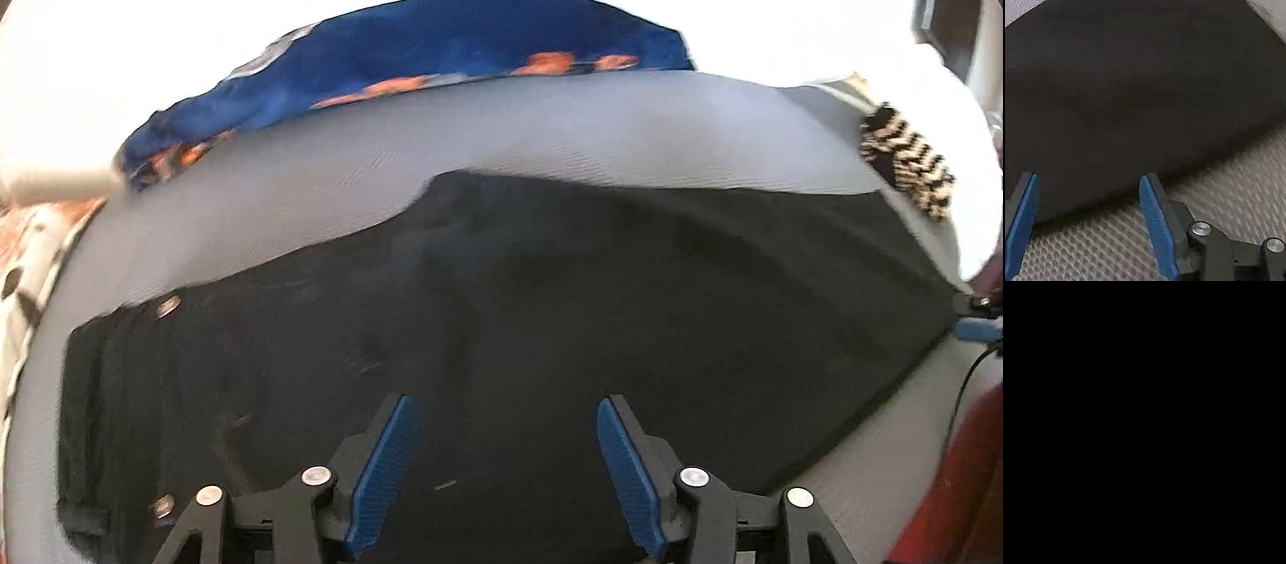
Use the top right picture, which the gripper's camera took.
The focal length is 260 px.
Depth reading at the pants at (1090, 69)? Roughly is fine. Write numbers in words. One hundred eighty-one millimetres
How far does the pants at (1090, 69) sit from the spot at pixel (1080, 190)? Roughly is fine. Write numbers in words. Eighty-five millimetres
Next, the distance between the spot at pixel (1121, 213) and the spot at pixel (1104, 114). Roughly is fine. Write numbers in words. Sixty-four millimetres
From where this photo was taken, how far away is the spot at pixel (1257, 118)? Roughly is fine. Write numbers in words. One hundred forty-four millimetres
